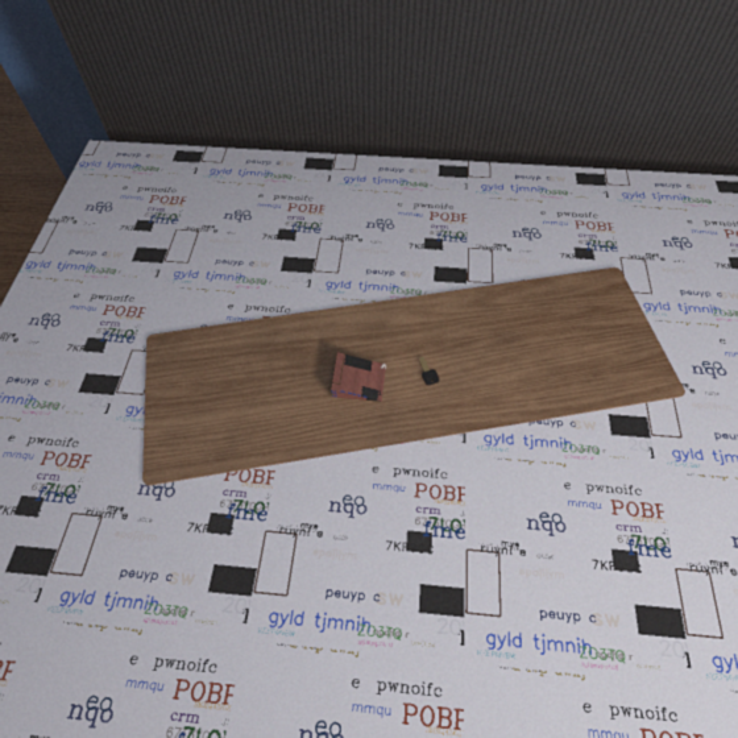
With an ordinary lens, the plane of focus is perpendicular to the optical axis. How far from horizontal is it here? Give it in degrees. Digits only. 32
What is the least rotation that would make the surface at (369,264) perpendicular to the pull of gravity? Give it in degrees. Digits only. 0
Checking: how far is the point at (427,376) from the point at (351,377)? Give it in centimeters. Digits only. 10
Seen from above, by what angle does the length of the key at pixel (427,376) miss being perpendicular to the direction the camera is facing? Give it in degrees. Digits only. 71
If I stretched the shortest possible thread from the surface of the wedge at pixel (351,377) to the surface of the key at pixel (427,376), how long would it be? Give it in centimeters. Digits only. 4
